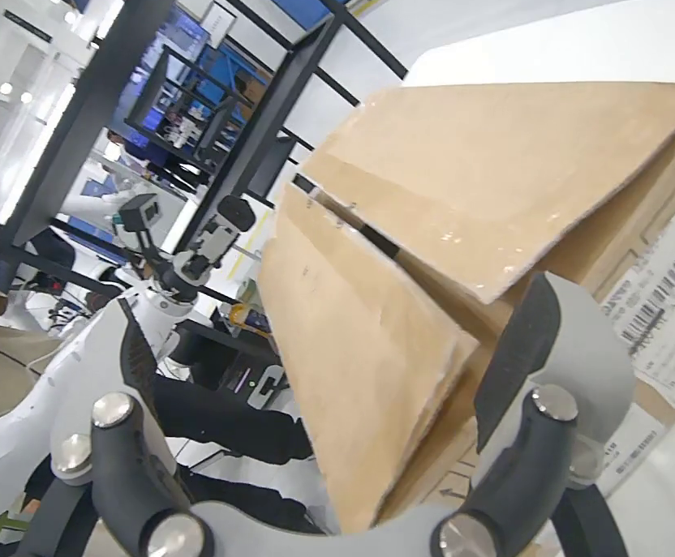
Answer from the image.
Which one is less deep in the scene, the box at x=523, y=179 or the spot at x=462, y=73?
the box at x=523, y=179

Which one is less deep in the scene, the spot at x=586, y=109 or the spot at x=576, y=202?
the spot at x=576, y=202

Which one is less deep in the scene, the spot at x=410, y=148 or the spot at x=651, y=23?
the spot at x=410, y=148

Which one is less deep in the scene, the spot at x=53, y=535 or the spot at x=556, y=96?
the spot at x=53, y=535

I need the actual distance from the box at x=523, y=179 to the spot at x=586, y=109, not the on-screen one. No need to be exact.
roughly 4 cm

